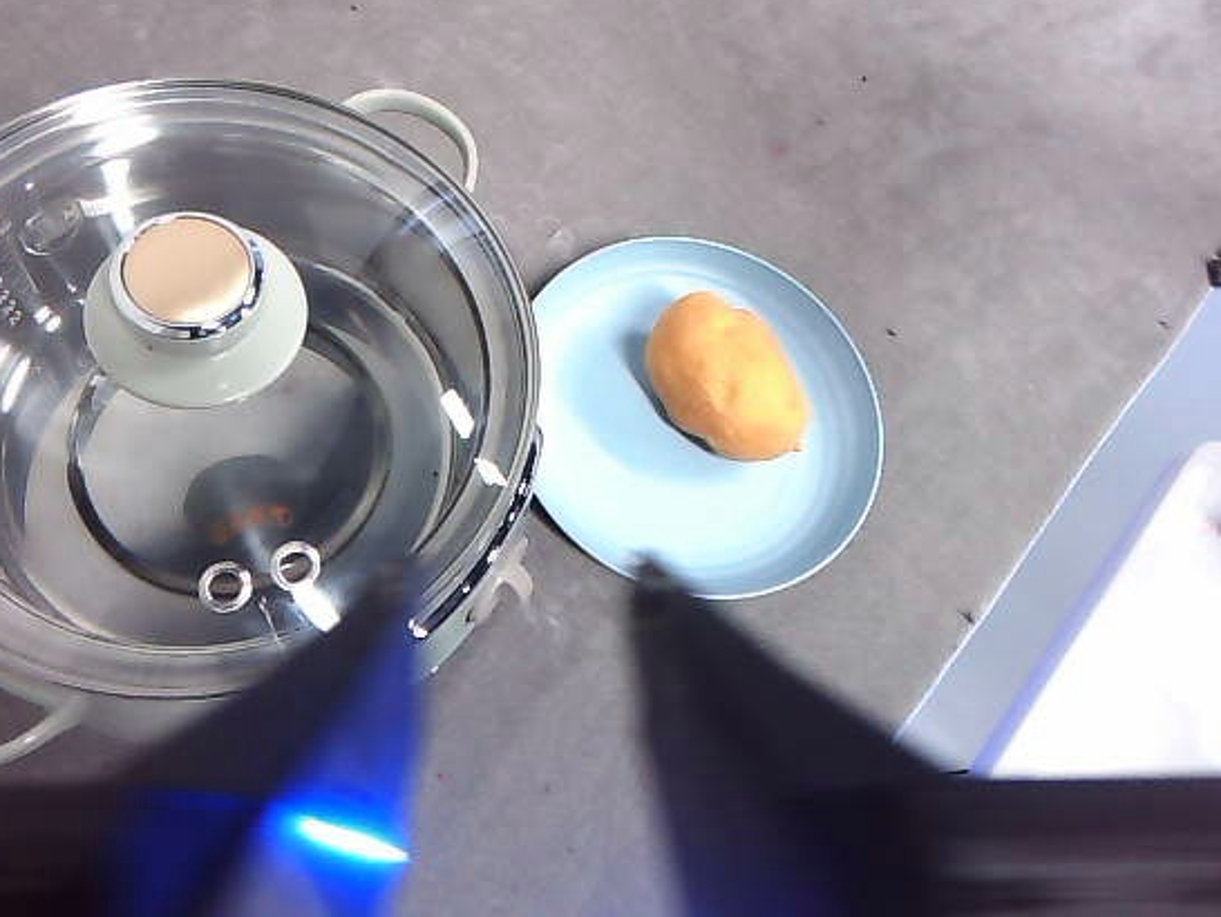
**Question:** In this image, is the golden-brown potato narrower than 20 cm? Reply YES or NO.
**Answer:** YES.

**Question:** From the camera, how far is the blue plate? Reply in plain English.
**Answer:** It's roughly 52.5 cm from the lens.

